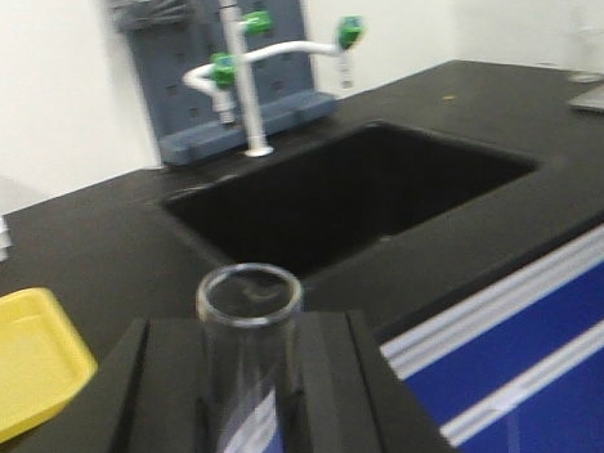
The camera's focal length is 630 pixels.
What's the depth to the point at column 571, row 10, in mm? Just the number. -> 1356
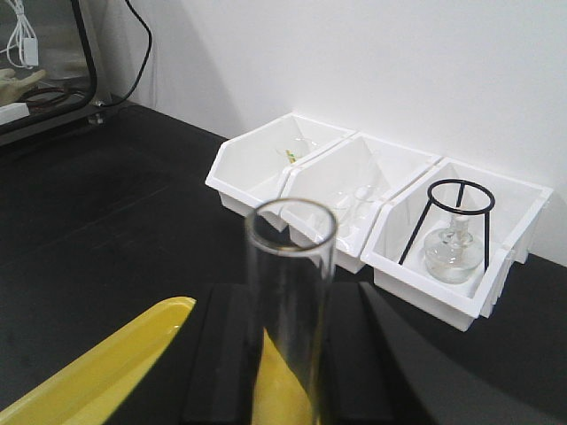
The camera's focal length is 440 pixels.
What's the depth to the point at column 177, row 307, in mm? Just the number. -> 554
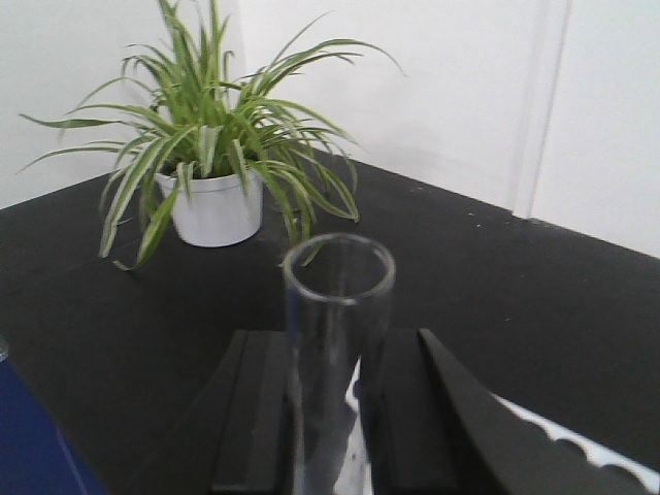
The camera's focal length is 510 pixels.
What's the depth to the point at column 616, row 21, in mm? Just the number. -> 692
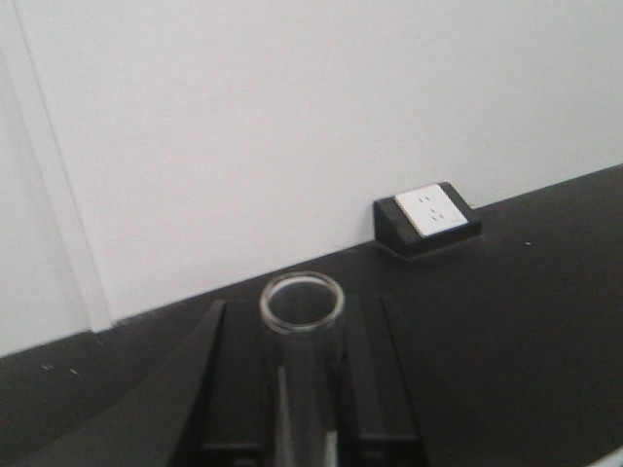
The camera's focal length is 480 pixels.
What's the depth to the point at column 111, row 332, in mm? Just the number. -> 625
